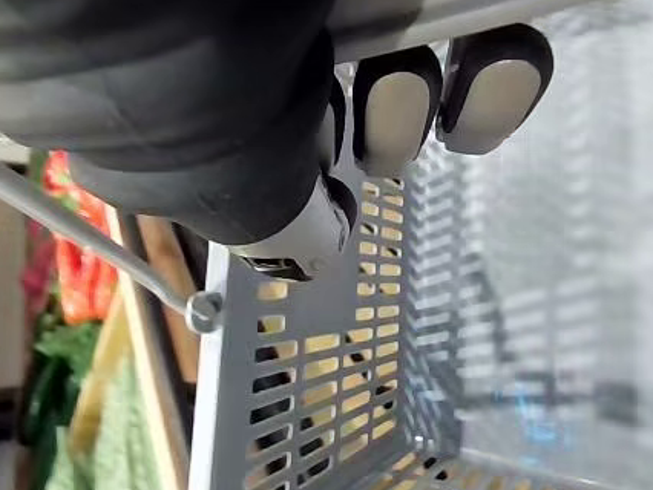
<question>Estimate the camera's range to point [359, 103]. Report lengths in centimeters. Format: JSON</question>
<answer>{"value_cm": 9.6}</answer>
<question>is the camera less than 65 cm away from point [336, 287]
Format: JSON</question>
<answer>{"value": true}</answer>
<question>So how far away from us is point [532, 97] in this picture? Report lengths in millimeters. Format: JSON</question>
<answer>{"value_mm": 94}</answer>
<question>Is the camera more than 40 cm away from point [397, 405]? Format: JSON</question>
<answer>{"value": false}</answer>
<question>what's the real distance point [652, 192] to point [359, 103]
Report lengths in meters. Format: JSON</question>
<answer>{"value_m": 0.248}</answer>
